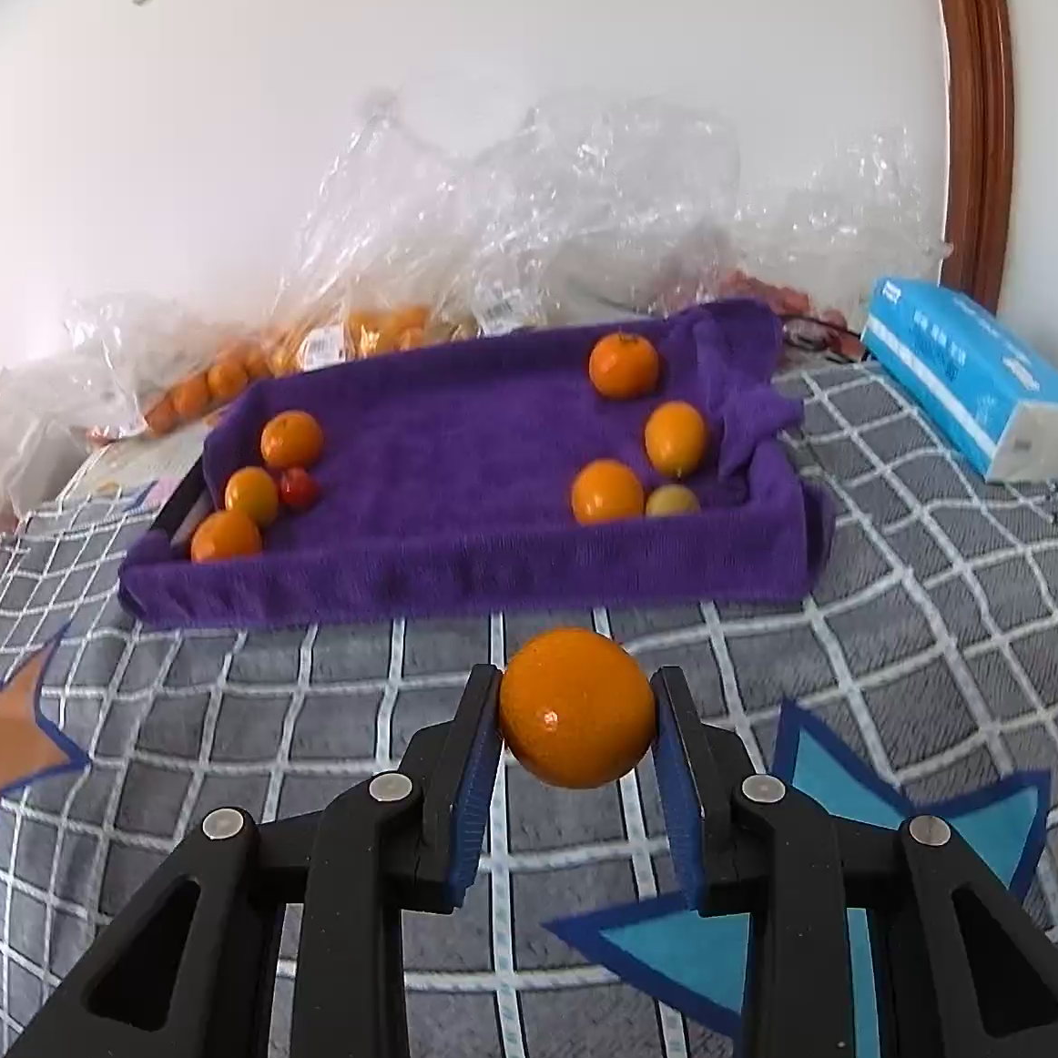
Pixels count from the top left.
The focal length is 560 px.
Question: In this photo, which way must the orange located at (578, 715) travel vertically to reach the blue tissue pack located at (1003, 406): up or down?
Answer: up

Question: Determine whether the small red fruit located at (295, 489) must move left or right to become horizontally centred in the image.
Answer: right

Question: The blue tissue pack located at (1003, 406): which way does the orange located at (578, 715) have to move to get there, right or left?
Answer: right

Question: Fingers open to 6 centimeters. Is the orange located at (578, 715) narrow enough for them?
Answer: yes

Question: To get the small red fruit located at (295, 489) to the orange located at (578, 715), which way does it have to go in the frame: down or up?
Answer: down

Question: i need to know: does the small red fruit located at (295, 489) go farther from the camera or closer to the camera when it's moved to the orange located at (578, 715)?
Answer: closer

